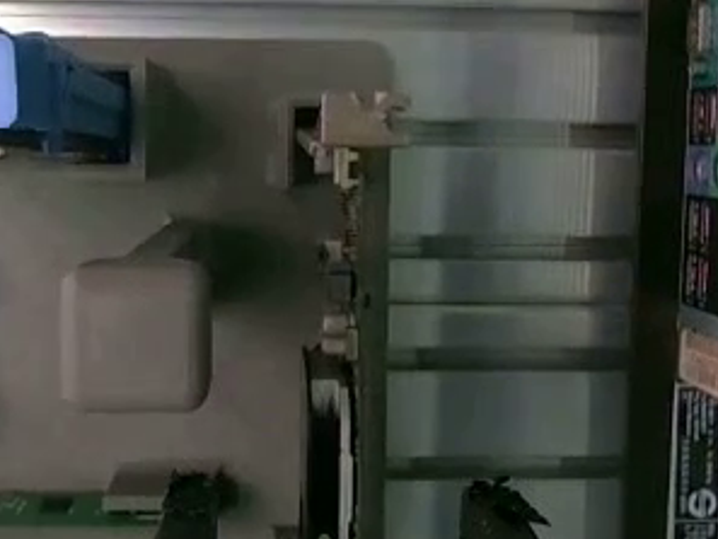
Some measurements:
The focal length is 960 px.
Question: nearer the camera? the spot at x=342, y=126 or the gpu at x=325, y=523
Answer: The spot at x=342, y=126 is nearer the lens.

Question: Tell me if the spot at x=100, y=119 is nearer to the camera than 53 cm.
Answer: Yes.

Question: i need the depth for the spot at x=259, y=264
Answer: About 32.7 cm.

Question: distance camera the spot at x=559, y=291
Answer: The spot at x=559, y=291 sits about 34.3 cm away.

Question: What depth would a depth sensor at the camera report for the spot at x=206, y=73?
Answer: 31.6 cm, roughly.

